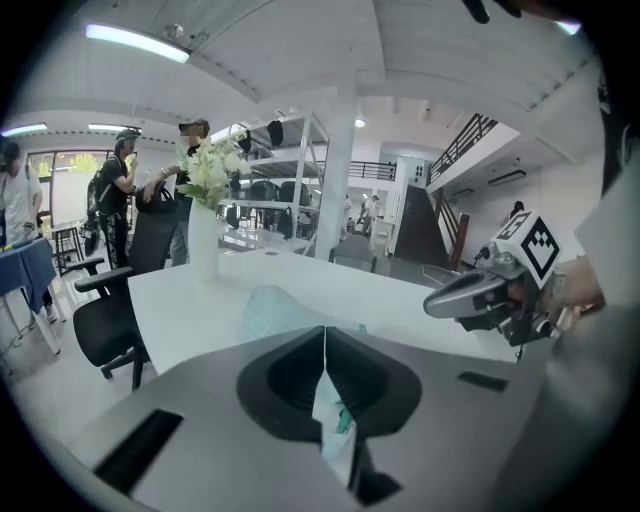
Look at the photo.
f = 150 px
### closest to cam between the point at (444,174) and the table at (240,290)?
table at (240,290)

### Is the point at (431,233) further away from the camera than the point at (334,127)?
yes

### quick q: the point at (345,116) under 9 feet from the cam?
yes

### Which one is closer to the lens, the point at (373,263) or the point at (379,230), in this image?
point at (373,263)

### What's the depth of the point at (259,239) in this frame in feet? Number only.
5.0

